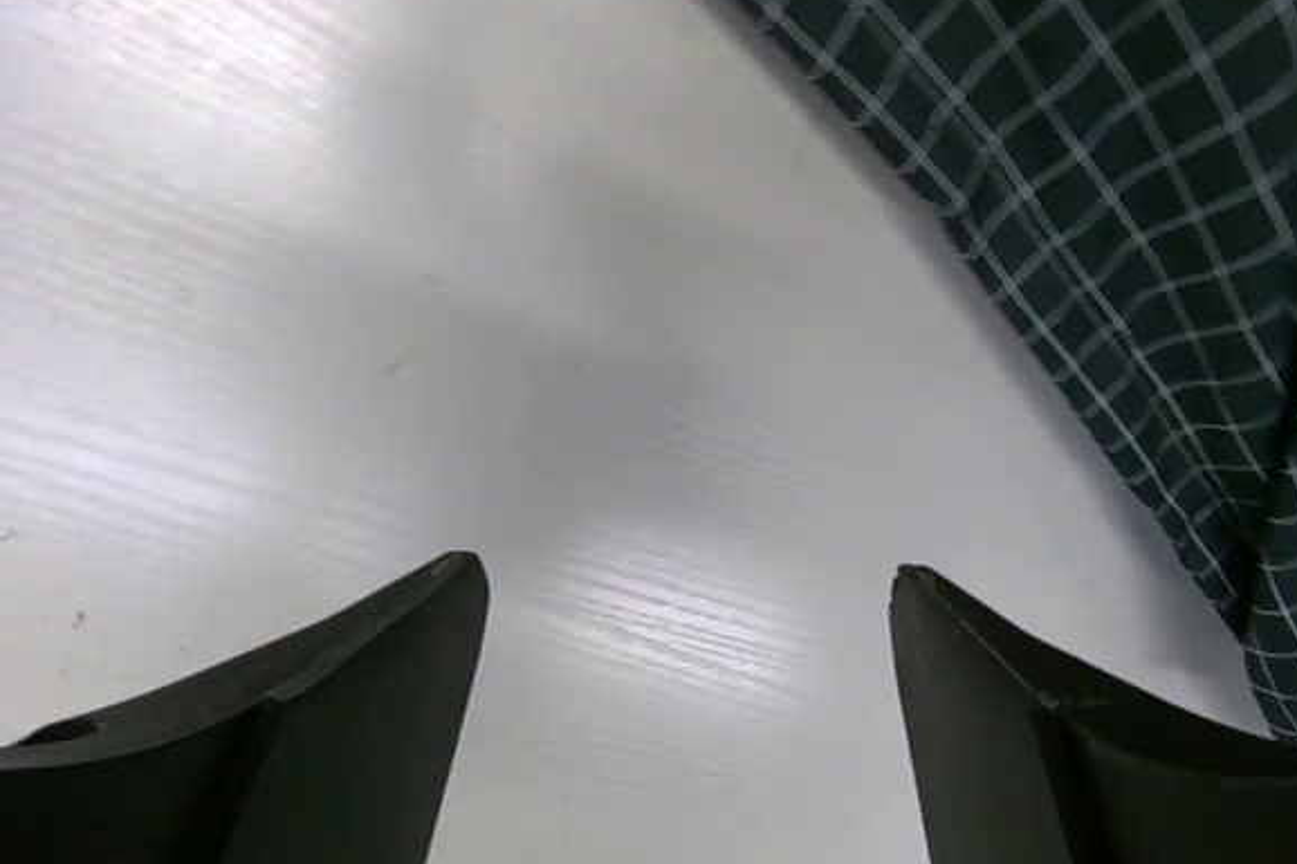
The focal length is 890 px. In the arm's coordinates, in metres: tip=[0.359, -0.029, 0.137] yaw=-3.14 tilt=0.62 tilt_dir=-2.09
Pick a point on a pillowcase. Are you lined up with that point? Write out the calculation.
Pillowcase: pixel (1167, 225)
Going straight down, the gripper lands at: (559, 399)
Offset right in the picture ≈ 0.144 m
Offset up in the picture ≈ 0.052 m
Picture right, in the arm's axes = (cos(yaw), sin(yaw)) = (cos(-3.14), sin(-3.14)) = (-1.000, -0.002)
Picture up, in the arm's axes = (-sin(yaw), cos(yaw)) = (0.002, -1.000)
Move = offset right × picture right + offset up × picture up = 0.144 × (-1.000, -0.002) + 0.052 × (0.002, -1.000) = (-0.144, -0.052) m
New position = tip + move = (0.359, -0.029) + (-0.144, -0.052) = (0.215, -0.081) m
Distance to move = √((-0.144)² + (-0.052)²) = 0.153 m
Lined up (within 0.02 m)? 0.153 ≥ 0.02, so no
